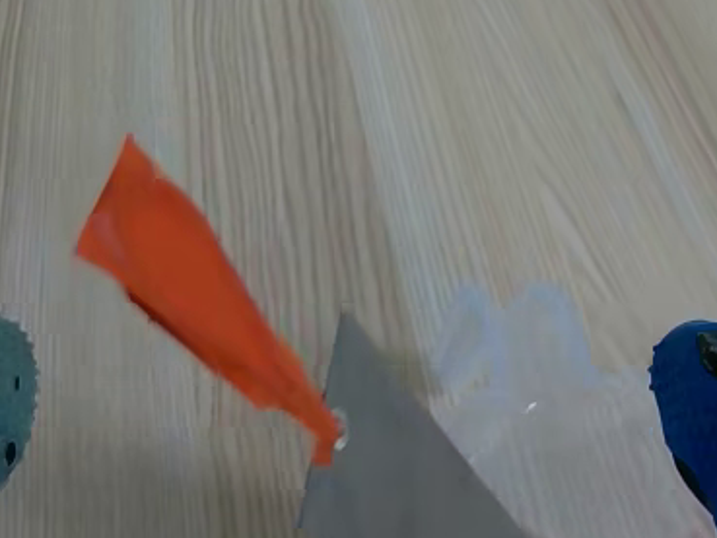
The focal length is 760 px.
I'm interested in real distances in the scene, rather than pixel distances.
Q: Let me check the distance from the spot at column 517, row 68 to the spot at column 177, row 424.
A: 9.8 in
Q: Tell me how far into the scene the spot at column 500, row 261 sits, measured from the camera.
A: 12.4 in
Q: How far apart are the spot at column 455, row 424 and the spot at column 531, row 22 in real space, point to point?
A: 9.8 in
Q: Tell me if the spot at column 517, row 68 is nearer to the camera than 8 in. (Y/N)
A: N
Q: Is the spot at column 455, row 424 more than 4 in from where the picture was taken? (Y/N)
A: Y
Q: What's the camera depth reading for the spot at column 531, row 22?
A: 16.5 in
Q: Estimate the distance between the camera and the spot at column 177, row 424.
A: 10.2 in
Q: From this vantage point, how far off is the spot at column 6, row 127?
A: 13.0 in
